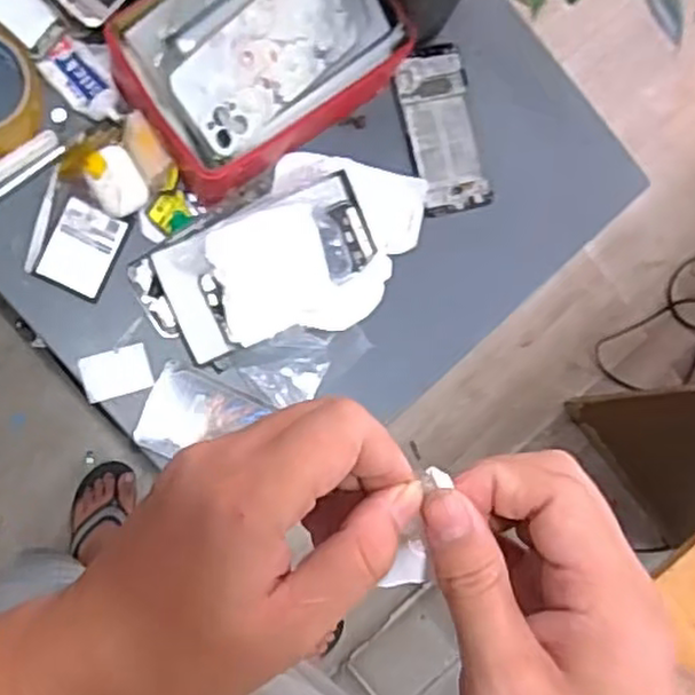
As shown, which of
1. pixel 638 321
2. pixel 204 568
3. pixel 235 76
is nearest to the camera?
pixel 204 568

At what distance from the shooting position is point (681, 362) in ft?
5.394

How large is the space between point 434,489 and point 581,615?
0.063 metres

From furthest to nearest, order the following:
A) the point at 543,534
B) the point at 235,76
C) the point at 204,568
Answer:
1. the point at 235,76
2. the point at 543,534
3. the point at 204,568

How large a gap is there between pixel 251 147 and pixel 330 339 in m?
0.178

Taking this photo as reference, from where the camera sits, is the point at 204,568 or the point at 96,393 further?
the point at 96,393

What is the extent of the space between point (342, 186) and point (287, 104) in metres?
0.089

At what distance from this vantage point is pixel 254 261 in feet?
2.254

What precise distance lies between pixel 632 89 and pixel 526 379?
585 mm

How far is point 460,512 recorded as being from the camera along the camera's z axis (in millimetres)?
278

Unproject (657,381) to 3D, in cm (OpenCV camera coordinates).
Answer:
(59.7, 7.9, 163.1)

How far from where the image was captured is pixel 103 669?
0.241 meters

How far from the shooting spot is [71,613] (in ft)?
0.817

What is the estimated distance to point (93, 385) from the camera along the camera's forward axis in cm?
68.3

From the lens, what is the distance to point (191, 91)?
2.086 feet

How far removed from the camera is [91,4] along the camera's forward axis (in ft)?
2.247

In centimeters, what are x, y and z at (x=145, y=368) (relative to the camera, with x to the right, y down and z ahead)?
(-18.4, 2.0, 69.8)

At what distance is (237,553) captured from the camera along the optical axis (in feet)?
0.760

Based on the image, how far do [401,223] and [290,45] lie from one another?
187 mm

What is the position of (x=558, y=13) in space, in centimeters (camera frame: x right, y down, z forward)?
(37.6, -60.5, 161.4)

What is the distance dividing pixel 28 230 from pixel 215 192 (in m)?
0.169

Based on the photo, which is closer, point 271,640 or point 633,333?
point 271,640
